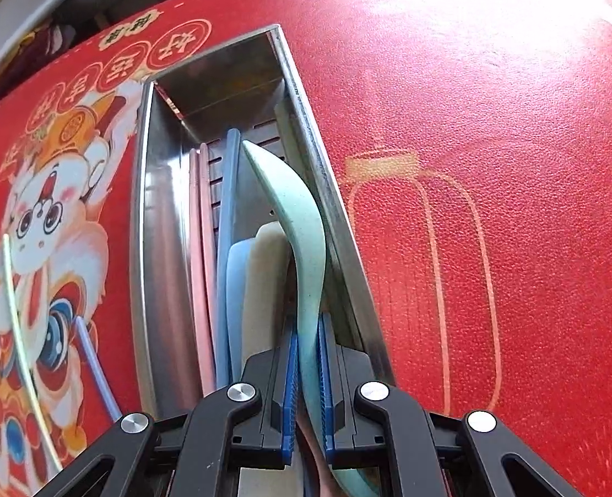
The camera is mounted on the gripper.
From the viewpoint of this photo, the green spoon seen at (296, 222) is 0.109 meters away.
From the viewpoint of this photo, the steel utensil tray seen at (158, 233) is 0.155 meters away.
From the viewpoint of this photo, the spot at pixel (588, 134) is 0.148 meters away.
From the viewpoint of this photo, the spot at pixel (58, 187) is 0.235 meters away.
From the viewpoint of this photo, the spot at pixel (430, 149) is 0.168 meters away.
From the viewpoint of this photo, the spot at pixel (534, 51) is 0.178 meters away.
